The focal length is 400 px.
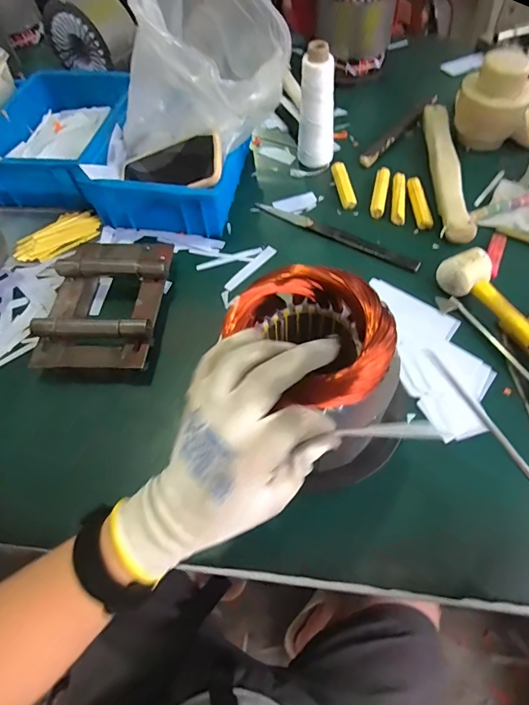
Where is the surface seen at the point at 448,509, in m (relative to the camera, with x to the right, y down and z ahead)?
(0.184, 0.157, 0.392)

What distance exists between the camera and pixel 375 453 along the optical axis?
0.417 metres

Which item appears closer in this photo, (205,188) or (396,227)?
(205,188)

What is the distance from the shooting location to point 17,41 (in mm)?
984

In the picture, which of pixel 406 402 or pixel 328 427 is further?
pixel 406 402

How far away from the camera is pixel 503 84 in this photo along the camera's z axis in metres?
0.620

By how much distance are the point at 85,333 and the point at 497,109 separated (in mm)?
713

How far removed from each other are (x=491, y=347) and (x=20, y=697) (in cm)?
53.2

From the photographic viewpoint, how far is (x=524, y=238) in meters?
0.576

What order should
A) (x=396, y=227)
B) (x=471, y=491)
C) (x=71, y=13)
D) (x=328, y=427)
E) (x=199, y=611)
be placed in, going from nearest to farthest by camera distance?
(x=328, y=427), (x=471, y=491), (x=199, y=611), (x=396, y=227), (x=71, y=13)

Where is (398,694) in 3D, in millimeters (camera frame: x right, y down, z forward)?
(157, 401, 464)

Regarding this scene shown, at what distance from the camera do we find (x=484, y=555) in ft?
1.228

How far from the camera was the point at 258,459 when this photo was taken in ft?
0.747

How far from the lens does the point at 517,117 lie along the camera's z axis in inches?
25.25

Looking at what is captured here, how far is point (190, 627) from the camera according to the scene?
1.642ft

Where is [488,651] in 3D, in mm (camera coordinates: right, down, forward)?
(525, 699, 911)

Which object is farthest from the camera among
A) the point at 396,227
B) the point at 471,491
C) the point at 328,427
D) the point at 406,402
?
the point at 396,227

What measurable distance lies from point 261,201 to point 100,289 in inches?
11.24

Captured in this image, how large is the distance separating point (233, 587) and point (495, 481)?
33.46 inches

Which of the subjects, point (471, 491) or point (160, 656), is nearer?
point (471, 491)

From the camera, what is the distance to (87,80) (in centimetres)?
74.2

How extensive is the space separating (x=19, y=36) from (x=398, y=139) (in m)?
0.933

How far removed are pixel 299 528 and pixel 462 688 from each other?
0.890 m
